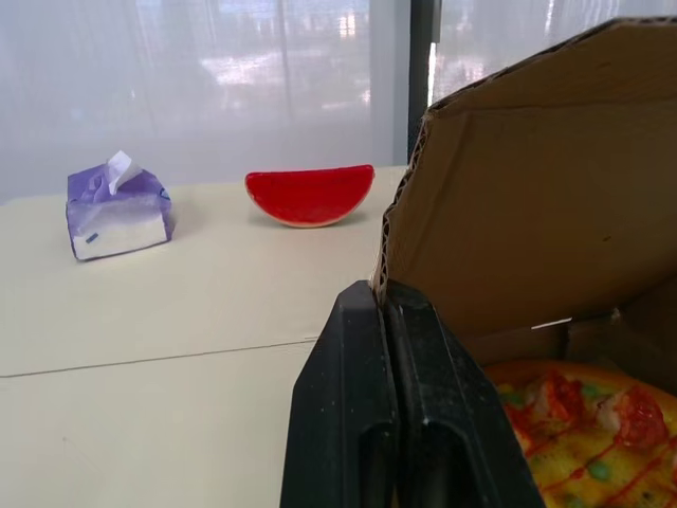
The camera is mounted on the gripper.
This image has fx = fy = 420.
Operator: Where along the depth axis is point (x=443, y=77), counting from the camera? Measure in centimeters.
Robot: Estimated at 80.0 centimeters.
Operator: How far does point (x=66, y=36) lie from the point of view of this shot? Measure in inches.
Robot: Somewhere near 25.9 inches.
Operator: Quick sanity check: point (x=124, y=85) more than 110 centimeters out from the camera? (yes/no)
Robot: No.
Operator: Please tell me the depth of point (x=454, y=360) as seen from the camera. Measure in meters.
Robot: 0.067 meters or so.
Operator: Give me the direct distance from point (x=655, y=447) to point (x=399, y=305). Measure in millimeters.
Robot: roughly 196 millimeters
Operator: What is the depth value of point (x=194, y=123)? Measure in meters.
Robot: I'd estimate 0.751 meters.
